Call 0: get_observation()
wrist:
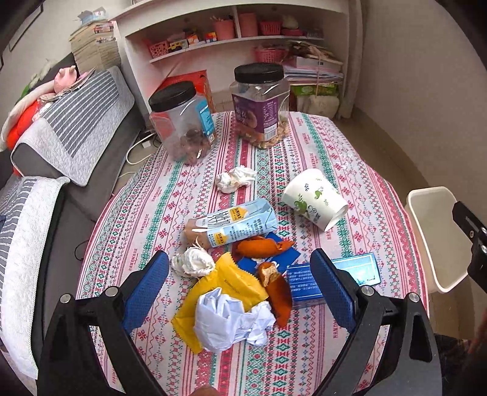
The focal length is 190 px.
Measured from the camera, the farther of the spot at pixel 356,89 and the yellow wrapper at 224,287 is the spot at pixel 356,89.
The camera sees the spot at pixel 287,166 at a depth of 346 millimeters.
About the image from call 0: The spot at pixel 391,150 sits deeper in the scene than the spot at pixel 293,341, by 470 millimeters.
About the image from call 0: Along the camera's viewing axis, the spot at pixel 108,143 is 688 millimeters out.
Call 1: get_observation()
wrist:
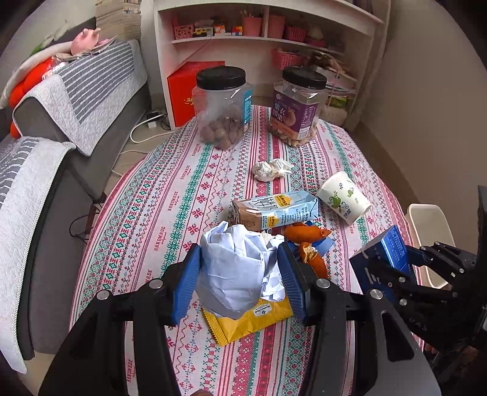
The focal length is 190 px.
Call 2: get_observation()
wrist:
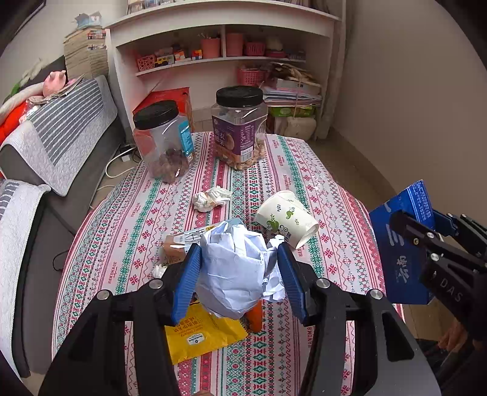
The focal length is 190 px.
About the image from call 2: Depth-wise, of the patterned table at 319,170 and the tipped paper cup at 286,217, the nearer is the tipped paper cup.
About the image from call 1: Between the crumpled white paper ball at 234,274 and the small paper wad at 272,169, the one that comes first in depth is the crumpled white paper ball.
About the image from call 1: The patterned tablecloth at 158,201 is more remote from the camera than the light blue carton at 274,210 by 61 millimeters.
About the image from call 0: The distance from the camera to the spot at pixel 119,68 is 700 millimeters.
